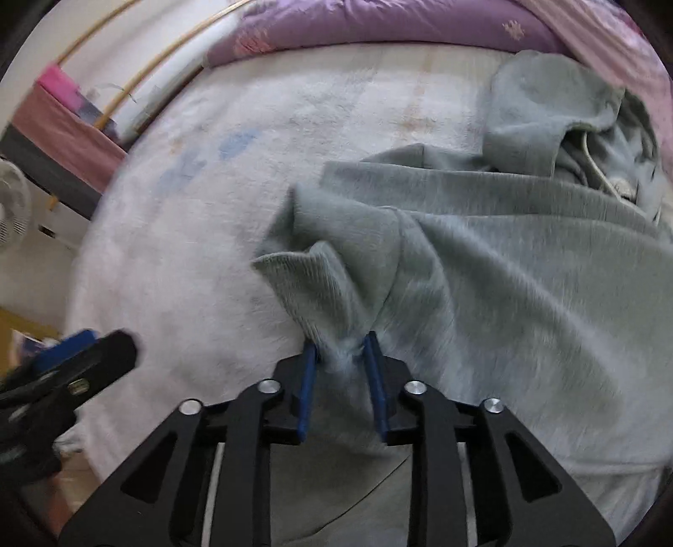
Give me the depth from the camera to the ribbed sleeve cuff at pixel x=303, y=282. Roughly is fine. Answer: The depth is 0.11 m.
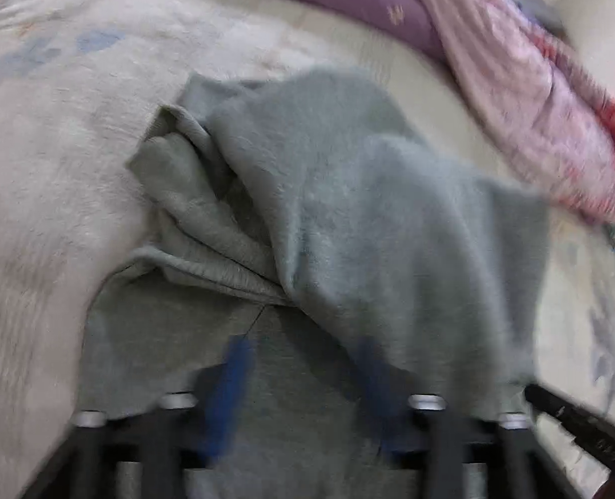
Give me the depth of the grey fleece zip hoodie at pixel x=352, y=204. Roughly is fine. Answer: The depth is 0.18 m.
